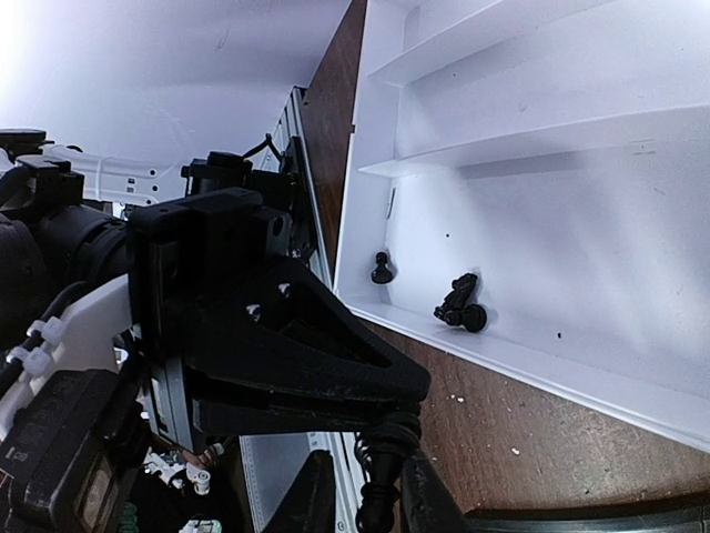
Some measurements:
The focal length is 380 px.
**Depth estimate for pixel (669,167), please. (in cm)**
11.4 cm.

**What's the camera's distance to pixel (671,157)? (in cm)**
11.3 cm.

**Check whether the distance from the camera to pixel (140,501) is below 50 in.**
Yep.

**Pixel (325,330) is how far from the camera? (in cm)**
14.4 cm.

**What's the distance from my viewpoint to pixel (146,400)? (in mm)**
128 mm.

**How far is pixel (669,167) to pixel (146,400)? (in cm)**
23.2 cm.

